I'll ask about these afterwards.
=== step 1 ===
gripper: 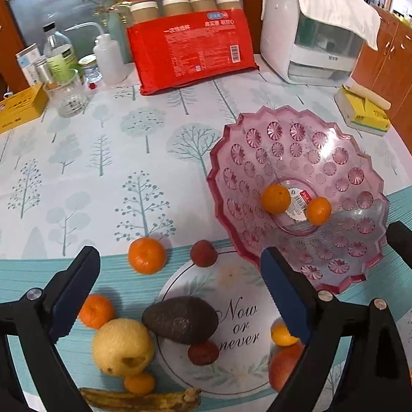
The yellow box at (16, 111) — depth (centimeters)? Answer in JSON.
{"result_cm": 41.1}

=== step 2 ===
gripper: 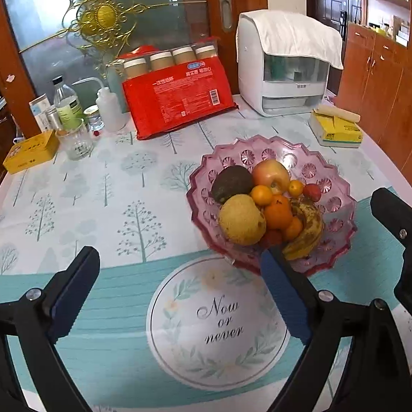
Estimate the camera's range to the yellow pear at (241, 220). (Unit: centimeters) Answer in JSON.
{"result_cm": 26.9}

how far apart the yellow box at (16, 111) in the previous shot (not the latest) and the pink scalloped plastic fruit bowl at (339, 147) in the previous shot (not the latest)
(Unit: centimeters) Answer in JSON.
{"result_cm": 68.8}

